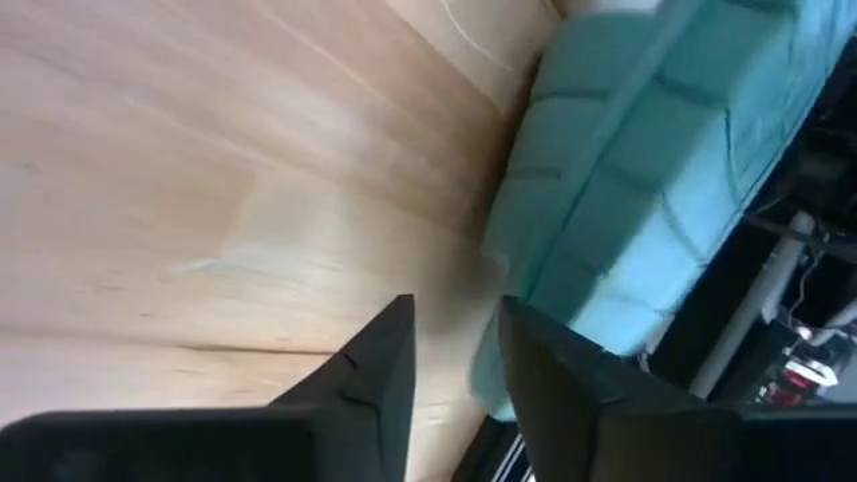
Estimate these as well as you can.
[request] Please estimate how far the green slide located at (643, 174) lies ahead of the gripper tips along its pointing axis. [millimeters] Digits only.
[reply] 7
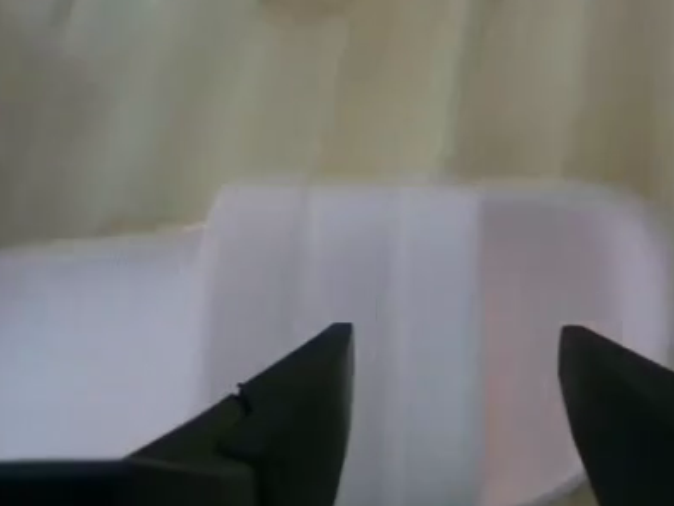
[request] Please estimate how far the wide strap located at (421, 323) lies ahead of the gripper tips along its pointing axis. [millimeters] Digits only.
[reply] 31
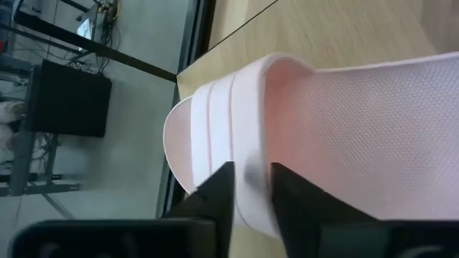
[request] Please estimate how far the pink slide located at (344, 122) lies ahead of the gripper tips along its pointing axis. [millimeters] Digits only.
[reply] 18
